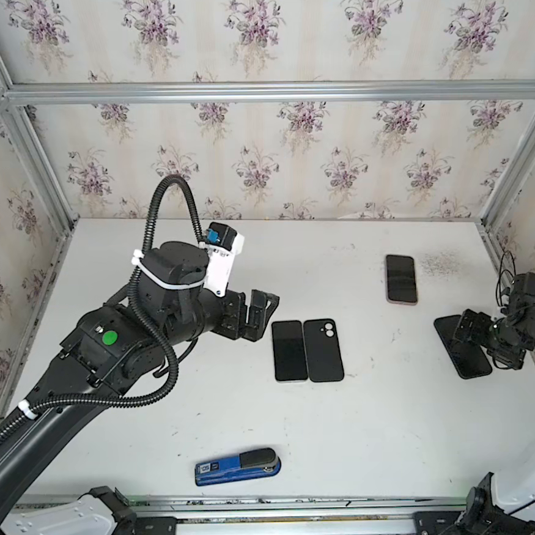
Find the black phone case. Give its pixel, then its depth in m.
(324, 353), 0.979 m
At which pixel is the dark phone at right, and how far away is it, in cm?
(398, 269), 114.0 cm
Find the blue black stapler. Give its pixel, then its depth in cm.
(252, 463), 77.9 cm
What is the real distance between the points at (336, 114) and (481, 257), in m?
0.537
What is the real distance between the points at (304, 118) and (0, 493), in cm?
95.0
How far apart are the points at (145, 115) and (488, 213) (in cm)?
96.5
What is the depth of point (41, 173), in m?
1.104
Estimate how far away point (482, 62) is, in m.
0.971
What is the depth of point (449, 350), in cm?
98.0
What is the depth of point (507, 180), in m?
1.181
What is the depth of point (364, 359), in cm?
96.1
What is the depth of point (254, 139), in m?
1.129
